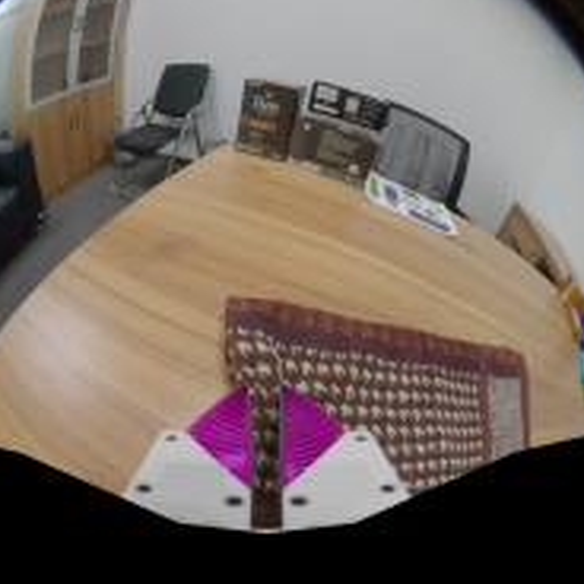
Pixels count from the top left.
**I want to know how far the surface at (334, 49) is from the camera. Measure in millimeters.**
1048 millimeters

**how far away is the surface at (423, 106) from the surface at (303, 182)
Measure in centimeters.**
133.3 centimeters

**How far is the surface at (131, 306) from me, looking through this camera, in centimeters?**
21.7 centimeters

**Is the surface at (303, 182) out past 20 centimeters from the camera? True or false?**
True

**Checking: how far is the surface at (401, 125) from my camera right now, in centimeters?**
81.3 centimeters

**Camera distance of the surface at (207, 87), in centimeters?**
135.3 centimeters

